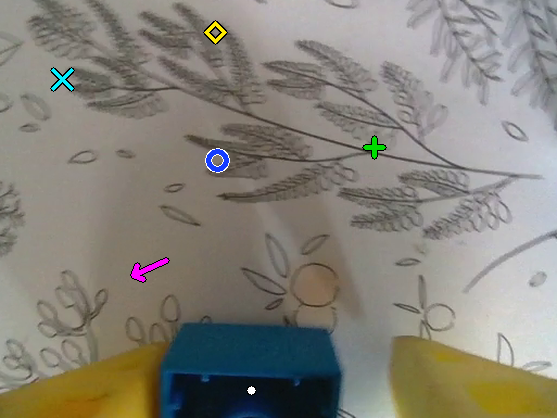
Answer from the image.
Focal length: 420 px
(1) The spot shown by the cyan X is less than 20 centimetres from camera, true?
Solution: Yep
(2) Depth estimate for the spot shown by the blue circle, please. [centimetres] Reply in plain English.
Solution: The spot shown by the blue circle appears at a camera distance of 9.1 centimetres.
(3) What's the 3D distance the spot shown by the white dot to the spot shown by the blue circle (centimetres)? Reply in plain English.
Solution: From the spot shown by the white dot to the spot shown by the blue circle it is 4.6 centimetres.
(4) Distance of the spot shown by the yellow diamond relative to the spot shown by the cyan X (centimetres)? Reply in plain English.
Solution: The distance separating the spot shown by the cyan X and the spot shown by the yellow diamond is roughly 3.4 centimetres.
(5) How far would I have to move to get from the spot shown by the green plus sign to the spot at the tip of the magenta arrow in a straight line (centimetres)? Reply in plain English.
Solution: The 3D distance between the spot shown by the green plus sign and the spot at the tip of the magenta arrow comes to 6.0 centimetres.
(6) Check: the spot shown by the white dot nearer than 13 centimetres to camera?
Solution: Yep
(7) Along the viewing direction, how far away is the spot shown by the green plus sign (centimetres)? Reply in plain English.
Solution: The spot shown by the green plus sign lies at roughly 9.1 centimetres from the camera.
